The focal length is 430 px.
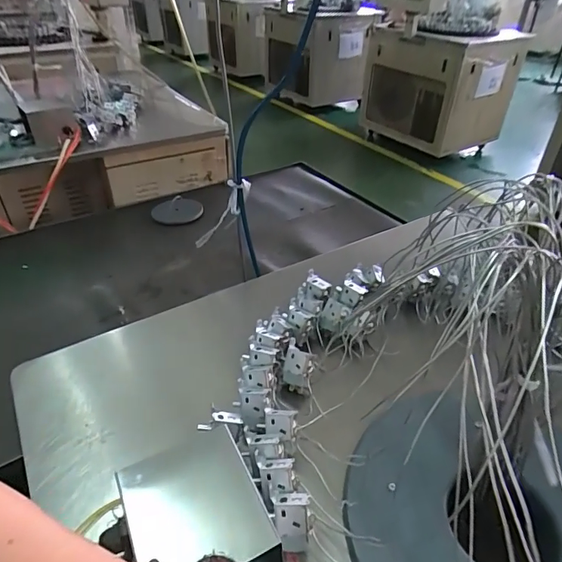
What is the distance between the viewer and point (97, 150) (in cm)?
118.5

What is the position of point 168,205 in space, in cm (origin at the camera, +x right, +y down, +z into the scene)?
(-34.6, -23.2, 130.6)

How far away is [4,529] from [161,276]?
0.821 metres

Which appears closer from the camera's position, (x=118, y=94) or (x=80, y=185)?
(x=80, y=185)

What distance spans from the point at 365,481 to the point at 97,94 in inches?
56.76

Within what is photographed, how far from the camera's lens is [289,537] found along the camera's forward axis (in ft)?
1.310

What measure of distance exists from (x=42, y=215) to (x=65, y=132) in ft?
0.880

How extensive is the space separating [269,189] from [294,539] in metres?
1.145

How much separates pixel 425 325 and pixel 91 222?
963mm

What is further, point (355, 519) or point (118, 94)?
point (118, 94)

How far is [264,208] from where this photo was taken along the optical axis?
4.226 ft

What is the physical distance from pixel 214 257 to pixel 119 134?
0.540 m

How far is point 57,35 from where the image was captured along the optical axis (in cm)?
203.1

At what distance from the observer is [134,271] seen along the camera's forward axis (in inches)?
42.37

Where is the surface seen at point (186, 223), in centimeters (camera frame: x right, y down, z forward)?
(-27.6, -16.9, 124.9)

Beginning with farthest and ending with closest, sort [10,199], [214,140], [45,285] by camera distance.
[214,140]
[10,199]
[45,285]

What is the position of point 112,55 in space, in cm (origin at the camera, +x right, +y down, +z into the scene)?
(-86.8, -115.8, 219.2)

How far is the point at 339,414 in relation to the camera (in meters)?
0.606

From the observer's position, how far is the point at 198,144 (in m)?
1.359

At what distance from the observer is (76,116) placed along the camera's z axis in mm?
1205

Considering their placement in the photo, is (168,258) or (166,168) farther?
(166,168)

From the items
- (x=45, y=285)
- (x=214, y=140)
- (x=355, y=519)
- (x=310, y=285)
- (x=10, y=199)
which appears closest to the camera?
(x=355, y=519)

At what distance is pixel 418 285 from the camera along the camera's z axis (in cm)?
69.3
